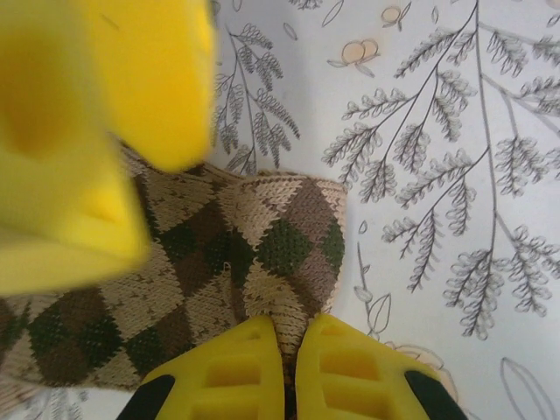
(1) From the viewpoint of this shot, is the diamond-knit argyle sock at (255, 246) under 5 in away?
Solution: Yes.
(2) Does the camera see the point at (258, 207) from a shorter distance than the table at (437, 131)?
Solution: Yes.
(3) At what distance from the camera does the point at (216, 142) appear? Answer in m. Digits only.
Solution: 0.138
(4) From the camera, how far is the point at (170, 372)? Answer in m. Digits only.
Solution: 0.066
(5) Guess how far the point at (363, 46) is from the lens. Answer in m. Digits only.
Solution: 0.130
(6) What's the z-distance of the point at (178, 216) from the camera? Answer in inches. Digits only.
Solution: 4.7
